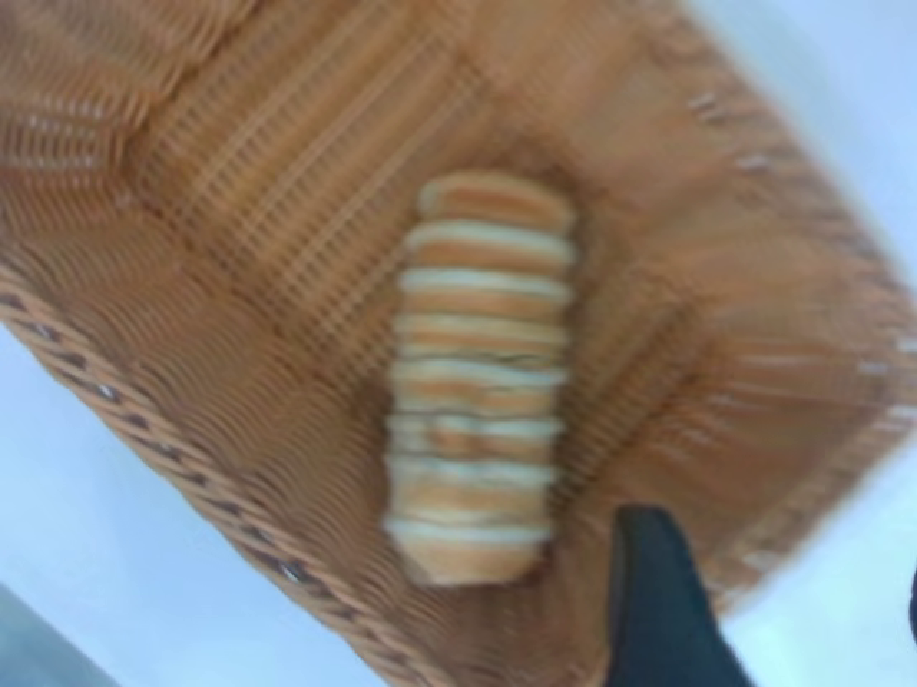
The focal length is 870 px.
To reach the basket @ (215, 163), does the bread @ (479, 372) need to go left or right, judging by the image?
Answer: left
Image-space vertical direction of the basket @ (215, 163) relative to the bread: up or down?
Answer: up
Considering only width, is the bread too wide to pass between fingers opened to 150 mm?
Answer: no
